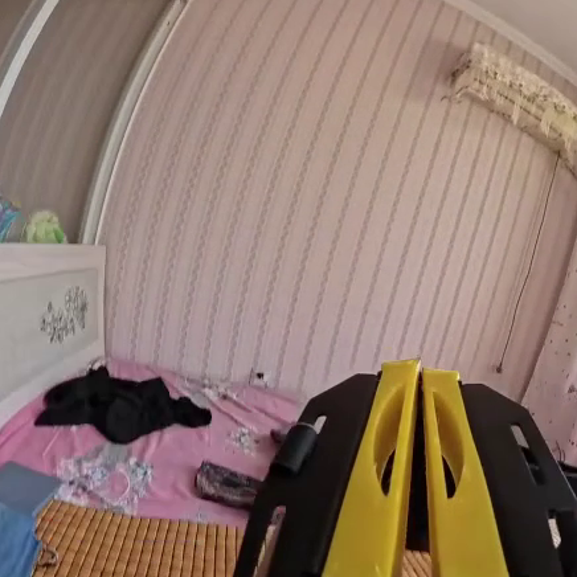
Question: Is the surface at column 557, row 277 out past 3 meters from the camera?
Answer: Nope

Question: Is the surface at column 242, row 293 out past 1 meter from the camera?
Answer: Yep

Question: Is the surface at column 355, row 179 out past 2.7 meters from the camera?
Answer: Nope

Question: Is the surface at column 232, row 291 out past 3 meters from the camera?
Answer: Nope

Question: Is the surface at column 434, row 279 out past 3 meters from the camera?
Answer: Nope

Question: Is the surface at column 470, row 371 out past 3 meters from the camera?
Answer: Nope

